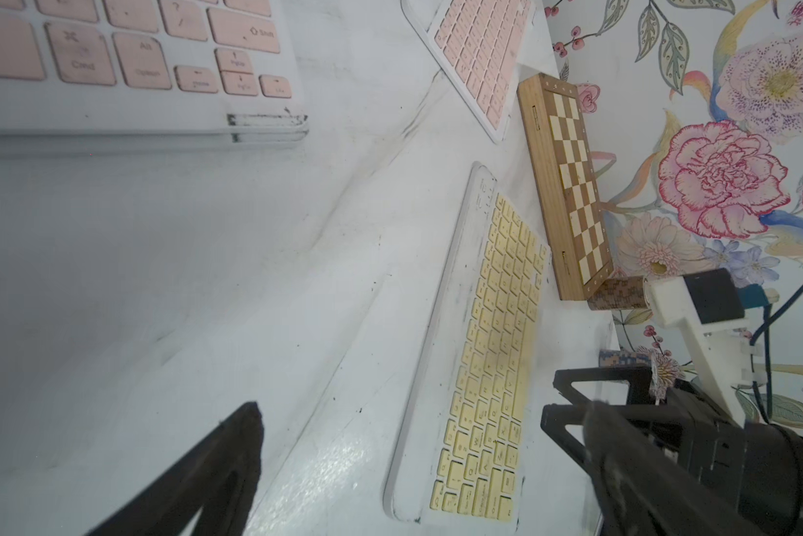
Need depth of the wooden chessboard at pixel (554, 128) from the camera. [millimeters]

about 362 millimeters

Going by the picture from the wrist, should the gripper shift up or shift down to point at the wooden chessboard at pixel (554, 128)?

up

I'm aiming for the wooden chessboard at pixel (554, 128): left or right from here?

right

